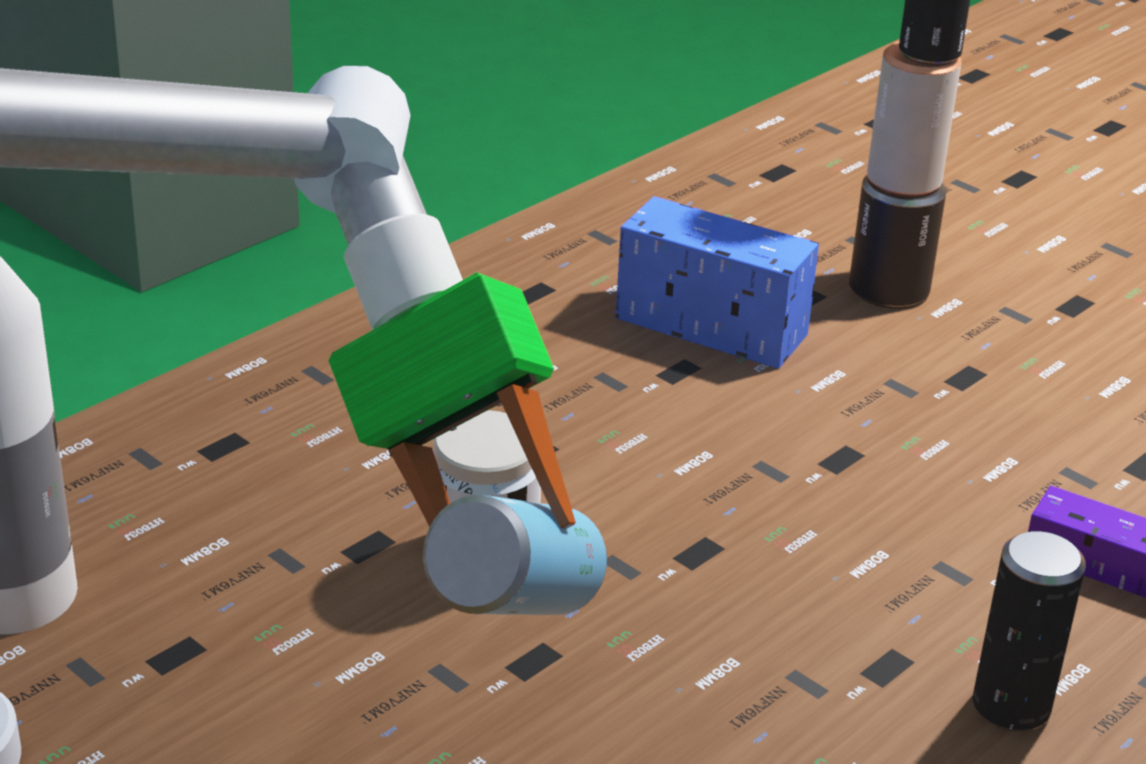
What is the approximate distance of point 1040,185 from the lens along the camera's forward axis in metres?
1.963

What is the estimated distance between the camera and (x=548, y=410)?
160.0 centimetres

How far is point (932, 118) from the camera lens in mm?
1655

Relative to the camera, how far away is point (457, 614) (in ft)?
4.542

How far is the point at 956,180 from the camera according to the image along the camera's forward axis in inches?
77.40

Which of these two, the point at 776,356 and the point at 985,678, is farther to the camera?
the point at 776,356

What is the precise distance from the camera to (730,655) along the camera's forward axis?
4.458 feet

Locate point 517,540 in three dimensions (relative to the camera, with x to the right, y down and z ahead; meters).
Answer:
(-0.031, 0.087, 1.074)

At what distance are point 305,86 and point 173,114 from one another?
2.585 meters

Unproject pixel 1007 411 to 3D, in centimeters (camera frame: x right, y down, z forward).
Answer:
(36.1, 2.4, 162.4)

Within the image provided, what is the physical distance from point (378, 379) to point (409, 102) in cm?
248.4

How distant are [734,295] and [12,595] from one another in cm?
64.6

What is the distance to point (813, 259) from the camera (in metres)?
1.659

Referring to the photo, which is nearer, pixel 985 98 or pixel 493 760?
pixel 493 760

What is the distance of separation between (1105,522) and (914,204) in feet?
1.227

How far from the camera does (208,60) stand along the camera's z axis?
2.893m

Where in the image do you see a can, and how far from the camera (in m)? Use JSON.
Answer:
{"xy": [895, 246], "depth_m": 1.715}

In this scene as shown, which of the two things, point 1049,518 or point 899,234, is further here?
point 899,234
